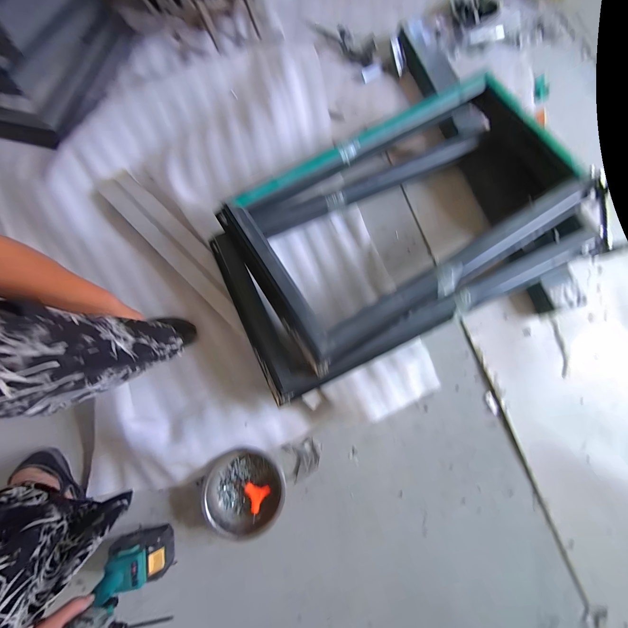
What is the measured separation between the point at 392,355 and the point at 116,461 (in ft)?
2.29

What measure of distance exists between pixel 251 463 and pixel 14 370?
52.4 cm

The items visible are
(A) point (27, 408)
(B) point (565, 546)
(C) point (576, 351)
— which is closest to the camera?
(A) point (27, 408)

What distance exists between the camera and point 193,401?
67.5cm

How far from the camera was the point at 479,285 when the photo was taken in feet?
2.21

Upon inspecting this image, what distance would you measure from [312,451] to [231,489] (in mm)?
212

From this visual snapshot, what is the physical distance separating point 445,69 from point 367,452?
1.27 meters

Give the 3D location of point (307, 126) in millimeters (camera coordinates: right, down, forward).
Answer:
(-21, -627, 896)

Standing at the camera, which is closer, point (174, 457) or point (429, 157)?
point (174, 457)

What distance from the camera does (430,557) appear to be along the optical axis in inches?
25.52

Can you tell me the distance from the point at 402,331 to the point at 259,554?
66.1 centimetres

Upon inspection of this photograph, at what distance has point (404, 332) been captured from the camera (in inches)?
25.56

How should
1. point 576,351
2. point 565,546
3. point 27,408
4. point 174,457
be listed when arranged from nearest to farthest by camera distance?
point 27,408 < point 174,457 < point 565,546 < point 576,351

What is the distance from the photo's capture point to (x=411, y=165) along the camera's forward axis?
0.74 metres

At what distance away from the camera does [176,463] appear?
590mm

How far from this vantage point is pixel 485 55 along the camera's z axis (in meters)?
1.03

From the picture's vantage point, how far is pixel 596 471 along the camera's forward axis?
69.0cm

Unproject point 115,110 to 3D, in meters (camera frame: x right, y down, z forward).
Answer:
(-0.596, -0.608, 0.800)

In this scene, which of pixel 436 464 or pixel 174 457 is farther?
pixel 436 464

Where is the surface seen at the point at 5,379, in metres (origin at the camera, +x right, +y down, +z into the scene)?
(-0.288, 0.061, 0.250)

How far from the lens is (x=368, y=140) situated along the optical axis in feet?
2.25

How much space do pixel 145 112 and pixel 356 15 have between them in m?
0.95
